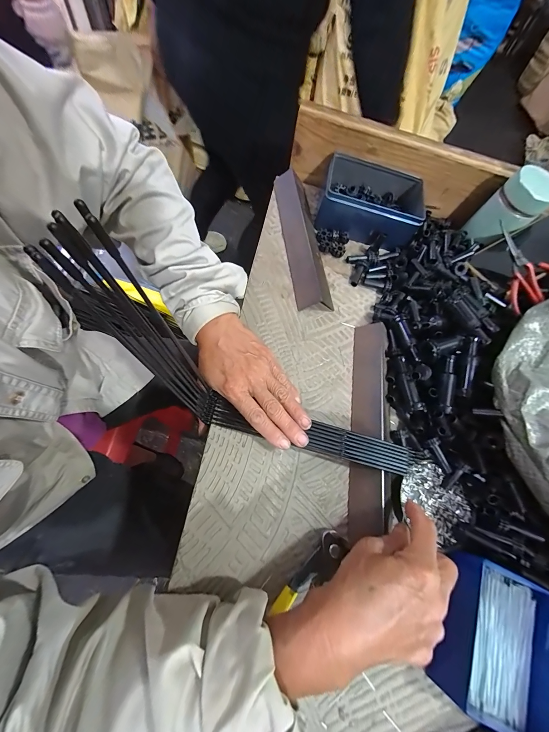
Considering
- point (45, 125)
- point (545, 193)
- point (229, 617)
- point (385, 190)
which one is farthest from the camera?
point (385, 190)

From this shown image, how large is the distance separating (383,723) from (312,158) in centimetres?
65.9

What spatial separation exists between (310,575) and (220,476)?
121 millimetres

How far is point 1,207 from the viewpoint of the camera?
8.56 inches

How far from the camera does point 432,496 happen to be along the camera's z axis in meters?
0.302

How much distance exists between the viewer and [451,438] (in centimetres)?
30.5

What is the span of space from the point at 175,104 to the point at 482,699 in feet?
4.552

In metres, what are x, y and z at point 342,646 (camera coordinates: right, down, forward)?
(0.042, 0.175, 0.174)

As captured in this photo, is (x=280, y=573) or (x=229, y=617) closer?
(x=229, y=617)

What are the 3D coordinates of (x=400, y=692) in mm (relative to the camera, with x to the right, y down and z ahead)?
(110, 284, 242)

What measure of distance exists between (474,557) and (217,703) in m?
0.268

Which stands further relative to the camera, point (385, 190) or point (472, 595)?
point (385, 190)

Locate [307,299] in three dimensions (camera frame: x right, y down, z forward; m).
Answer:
(0.043, -0.087, 0.366)

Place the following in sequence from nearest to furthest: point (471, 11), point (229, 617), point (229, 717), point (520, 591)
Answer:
1. point (229, 717)
2. point (229, 617)
3. point (520, 591)
4. point (471, 11)

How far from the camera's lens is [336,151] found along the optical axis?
418 millimetres

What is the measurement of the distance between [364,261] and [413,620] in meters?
0.390

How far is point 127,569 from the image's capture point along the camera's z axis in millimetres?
392

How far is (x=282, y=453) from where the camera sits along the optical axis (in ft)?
0.977

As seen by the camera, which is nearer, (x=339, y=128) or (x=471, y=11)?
(x=339, y=128)

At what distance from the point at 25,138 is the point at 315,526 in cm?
40.3

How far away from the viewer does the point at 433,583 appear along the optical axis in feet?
0.616

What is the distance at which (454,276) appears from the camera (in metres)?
0.385

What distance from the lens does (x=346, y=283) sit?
40.1 centimetres
